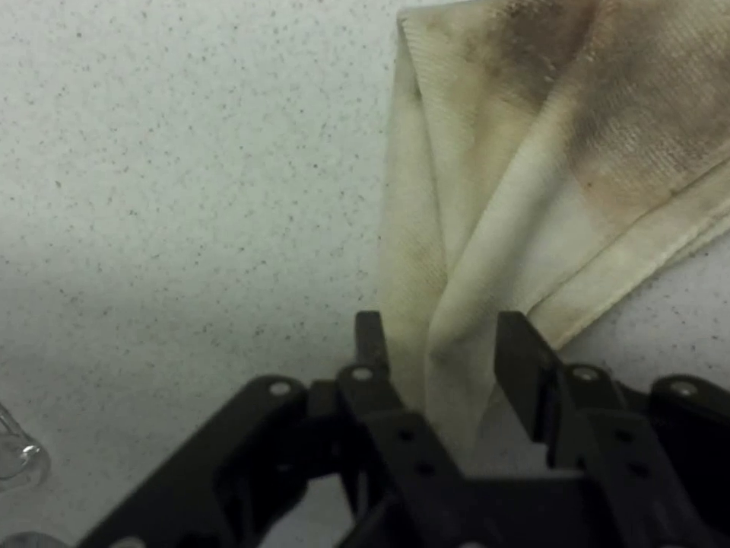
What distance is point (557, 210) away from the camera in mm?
221

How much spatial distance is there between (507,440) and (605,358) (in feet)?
0.19

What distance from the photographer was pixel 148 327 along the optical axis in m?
0.28

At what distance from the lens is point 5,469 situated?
315mm

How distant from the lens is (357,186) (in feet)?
0.80

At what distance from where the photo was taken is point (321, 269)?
0.26m

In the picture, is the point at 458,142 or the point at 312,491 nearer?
the point at 458,142

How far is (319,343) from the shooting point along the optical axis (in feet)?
0.88

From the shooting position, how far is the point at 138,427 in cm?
29.7

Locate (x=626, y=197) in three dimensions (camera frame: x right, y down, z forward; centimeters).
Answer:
(10.0, -2.9, 21.9)

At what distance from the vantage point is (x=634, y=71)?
208mm

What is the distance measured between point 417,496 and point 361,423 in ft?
0.07

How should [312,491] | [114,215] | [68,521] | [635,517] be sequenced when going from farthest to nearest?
[68,521] > [312,491] > [114,215] > [635,517]

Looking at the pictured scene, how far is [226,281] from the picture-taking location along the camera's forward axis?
0.27 metres

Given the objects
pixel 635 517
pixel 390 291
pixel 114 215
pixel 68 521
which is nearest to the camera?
pixel 635 517

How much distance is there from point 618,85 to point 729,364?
127 mm

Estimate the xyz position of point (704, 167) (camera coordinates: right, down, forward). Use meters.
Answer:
(0.125, -0.039, 0.214)

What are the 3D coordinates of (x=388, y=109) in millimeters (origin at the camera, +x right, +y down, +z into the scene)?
(10, -69, 234)

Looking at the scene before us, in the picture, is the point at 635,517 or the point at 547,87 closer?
the point at 635,517

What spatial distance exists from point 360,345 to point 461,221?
0.328 ft

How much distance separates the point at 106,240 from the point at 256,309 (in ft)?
0.27

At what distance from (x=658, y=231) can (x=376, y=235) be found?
0.11m

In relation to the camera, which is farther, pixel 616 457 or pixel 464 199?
pixel 464 199
